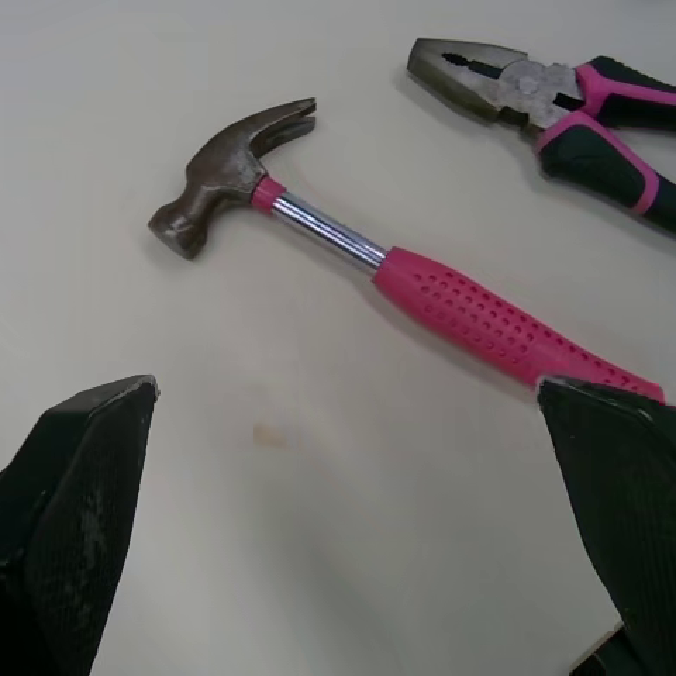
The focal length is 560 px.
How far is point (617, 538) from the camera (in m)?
0.077
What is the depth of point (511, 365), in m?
0.183
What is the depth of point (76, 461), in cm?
6.6
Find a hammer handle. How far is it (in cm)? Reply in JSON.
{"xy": [444, 299], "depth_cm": 18.5}
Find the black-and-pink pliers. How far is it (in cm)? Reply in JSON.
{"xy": [562, 104], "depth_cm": 20.3}
